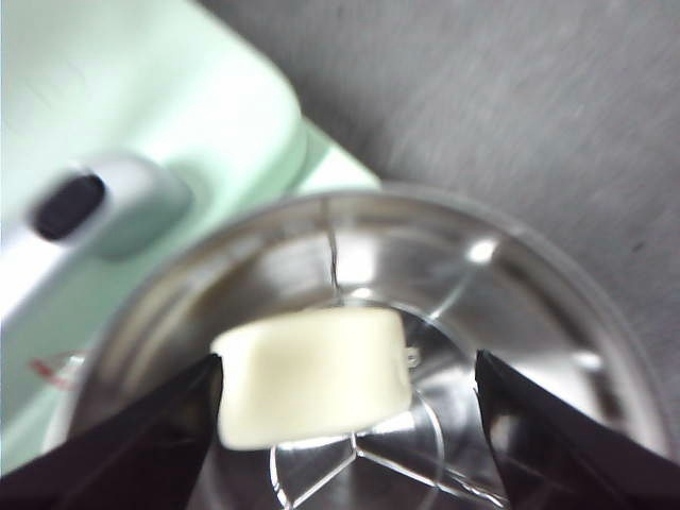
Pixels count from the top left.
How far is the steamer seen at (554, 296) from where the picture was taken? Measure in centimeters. roughly 12.6 cm
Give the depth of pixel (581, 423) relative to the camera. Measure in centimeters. roughly 8.5 cm
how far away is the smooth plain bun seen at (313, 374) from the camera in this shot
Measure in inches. roughly 5.2 in
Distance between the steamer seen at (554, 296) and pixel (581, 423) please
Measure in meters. roughly 0.047 m
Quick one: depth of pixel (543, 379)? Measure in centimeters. roughly 13.3 cm
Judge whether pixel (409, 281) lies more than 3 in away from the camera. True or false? true
